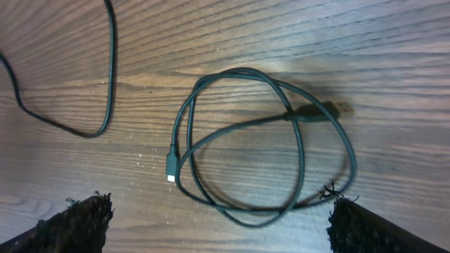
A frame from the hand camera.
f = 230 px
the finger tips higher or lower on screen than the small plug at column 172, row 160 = lower
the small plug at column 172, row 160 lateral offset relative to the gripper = left by 2 in
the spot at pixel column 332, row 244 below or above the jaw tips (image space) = below
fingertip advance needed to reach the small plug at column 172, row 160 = 5 in
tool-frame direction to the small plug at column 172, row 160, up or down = down
